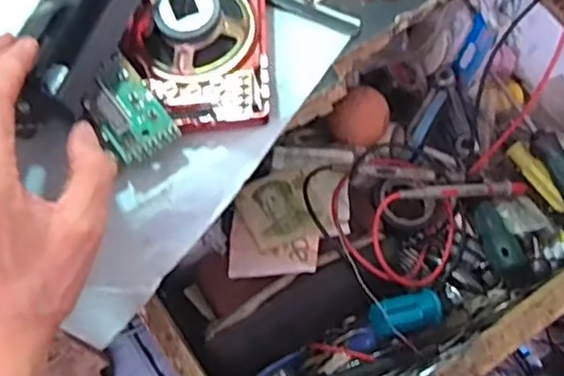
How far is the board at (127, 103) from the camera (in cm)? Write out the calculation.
Edge pixels: (106, 67), (166, 147)
Actual size ~ 5.5 cm
Size in the image = sqrt((166 - 106)**2 + (147 - 67)**2) = 100 px
Focal length ~ 650 px
Distance = focal length * actual size / size in the image = 650 * 5.5 / 100 = 35.8 cm
